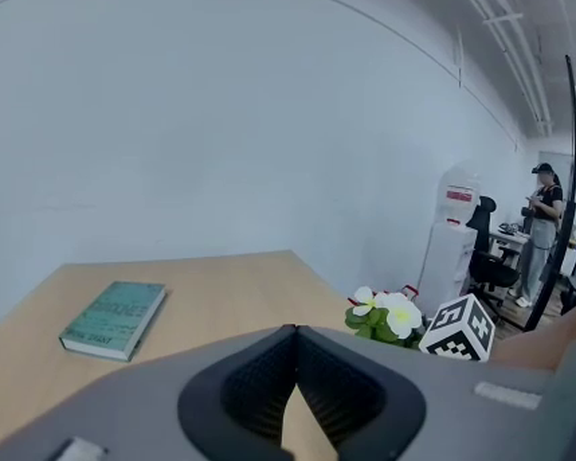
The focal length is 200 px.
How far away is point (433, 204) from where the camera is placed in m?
1.356

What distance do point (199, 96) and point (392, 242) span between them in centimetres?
132.9

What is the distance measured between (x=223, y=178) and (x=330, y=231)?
0.585 meters

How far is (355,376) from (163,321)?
1.632 ft

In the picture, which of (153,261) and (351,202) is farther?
(351,202)

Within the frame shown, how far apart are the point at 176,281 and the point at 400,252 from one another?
1.359 m

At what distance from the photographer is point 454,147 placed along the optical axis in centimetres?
132.8

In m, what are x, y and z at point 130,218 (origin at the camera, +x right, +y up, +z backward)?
(-0.610, 0.048, -0.676)

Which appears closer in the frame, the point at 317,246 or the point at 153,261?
the point at 153,261

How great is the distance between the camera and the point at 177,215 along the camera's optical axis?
0.744 m

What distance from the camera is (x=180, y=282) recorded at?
0.586m

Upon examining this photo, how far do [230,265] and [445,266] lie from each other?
5.055 feet

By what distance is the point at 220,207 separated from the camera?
2.626 feet

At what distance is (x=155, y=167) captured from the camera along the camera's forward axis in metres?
0.670

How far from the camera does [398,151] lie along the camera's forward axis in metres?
1.086

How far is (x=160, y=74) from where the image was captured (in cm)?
58.3

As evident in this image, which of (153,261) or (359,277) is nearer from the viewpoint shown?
(153,261)

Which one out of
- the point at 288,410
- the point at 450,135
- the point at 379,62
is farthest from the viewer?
the point at 450,135

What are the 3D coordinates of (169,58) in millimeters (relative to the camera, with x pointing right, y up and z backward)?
(-454, 661, -576)

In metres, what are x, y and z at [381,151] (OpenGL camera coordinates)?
(0.527, 0.448, -1.039)

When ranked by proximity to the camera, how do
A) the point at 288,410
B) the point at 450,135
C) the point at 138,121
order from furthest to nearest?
the point at 450,135, the point at 138,121, the point at 288,410

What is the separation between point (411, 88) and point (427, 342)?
1.468 metres

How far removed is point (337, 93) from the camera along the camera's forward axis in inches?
33.85
